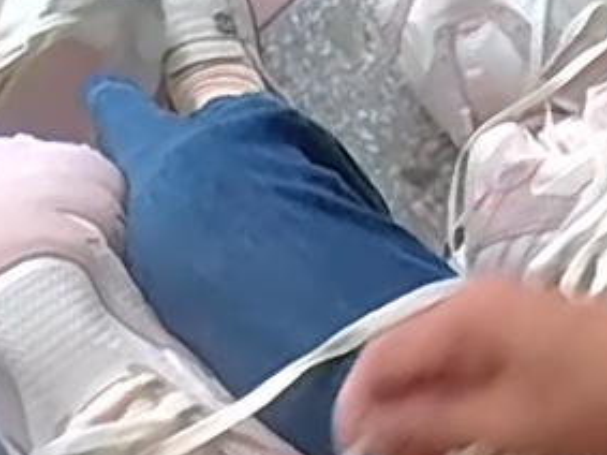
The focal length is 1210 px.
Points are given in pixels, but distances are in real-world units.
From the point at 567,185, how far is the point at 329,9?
1.105 ft

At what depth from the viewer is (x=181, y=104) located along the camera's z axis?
90.8 cm

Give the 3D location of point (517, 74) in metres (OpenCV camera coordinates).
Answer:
(0.161, -0.114, 0.921)

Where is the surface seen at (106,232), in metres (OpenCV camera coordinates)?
(-0.085, 0.002, 0.519)

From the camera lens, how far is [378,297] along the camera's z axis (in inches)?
19.33

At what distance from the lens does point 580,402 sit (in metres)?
0.344

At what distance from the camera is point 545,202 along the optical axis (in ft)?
2.755

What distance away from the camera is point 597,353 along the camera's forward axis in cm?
34.3

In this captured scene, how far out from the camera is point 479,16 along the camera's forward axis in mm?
923

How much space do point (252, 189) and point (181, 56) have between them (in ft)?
1.443

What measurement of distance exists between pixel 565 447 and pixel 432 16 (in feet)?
2.070

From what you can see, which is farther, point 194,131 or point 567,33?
point 567,33

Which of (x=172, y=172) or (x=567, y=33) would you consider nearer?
(x=172, y=172)

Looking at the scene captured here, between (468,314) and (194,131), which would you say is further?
(194,131)

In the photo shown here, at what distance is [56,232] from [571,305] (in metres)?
0.214

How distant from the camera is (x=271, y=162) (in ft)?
1.712

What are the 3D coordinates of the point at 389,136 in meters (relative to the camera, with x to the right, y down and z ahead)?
(0.072, -0.076, 1.030)

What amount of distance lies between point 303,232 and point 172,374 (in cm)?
7.8

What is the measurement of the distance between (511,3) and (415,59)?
0.093m

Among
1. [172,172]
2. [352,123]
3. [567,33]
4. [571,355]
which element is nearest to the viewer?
[571,355]

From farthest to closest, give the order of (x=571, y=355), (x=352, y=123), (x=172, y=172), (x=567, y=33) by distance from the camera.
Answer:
(x=352, y=123)
(x=567, y=33)
(x=172, y=172)
(x=571, y=355)

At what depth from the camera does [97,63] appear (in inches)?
36.25

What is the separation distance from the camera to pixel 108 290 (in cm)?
48.9
